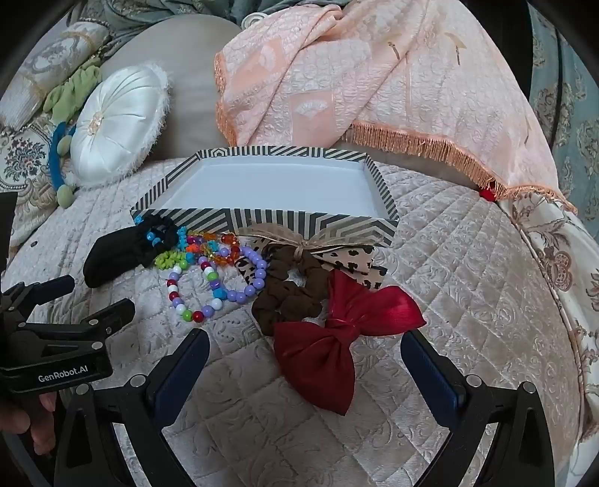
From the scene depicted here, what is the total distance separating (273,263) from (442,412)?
16.1 centimetres

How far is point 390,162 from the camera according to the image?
45.1cm

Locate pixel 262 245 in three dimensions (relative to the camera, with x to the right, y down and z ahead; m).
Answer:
(-0.036, -0.019, 0.212)

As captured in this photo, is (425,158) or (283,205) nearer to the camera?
(283,205)

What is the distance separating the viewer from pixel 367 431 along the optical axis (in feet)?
0.371

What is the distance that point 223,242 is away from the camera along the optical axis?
9.03 inches

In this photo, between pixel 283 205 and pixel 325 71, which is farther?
pixel 325 71

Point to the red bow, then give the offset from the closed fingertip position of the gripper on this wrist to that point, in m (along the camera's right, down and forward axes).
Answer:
(337,337), offset (0.022, 0.009, 0.014)

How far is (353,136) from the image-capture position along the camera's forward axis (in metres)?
0.422

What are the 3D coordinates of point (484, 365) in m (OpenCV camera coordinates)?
(0.157, 0.085, 0.138)

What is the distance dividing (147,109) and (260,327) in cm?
57.5

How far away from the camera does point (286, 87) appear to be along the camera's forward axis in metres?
0.388

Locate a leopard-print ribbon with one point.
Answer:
(347, 262)

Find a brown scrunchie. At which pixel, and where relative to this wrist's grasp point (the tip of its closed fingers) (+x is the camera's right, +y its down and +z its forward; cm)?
(288, 299), offset (-1.0, -1.3, 2.9)

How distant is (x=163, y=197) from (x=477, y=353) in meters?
0.440

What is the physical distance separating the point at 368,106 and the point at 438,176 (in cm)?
23.9

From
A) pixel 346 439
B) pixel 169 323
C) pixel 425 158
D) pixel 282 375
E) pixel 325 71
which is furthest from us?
pixel 425 158

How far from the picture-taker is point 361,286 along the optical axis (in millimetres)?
180

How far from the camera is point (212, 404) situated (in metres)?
0.122

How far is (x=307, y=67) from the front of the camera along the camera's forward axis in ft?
1.177
